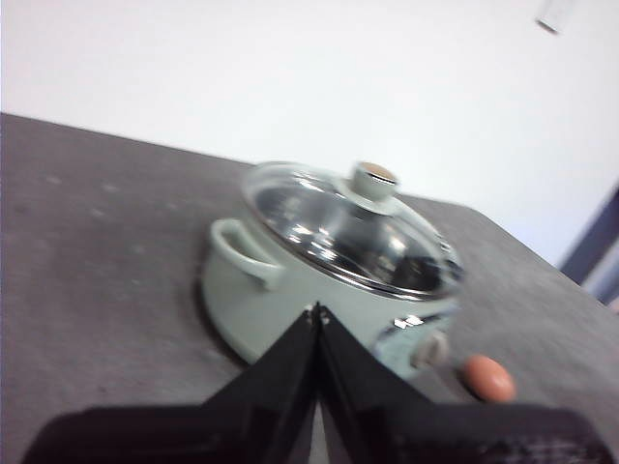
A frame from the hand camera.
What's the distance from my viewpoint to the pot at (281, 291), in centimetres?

34.7 cm

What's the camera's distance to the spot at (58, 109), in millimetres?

705 mm

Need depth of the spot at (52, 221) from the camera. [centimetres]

48.3 cm

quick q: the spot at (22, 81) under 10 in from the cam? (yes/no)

No

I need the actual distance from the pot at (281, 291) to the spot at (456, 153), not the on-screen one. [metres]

0.906 m

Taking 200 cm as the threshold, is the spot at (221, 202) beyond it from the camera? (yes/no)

No

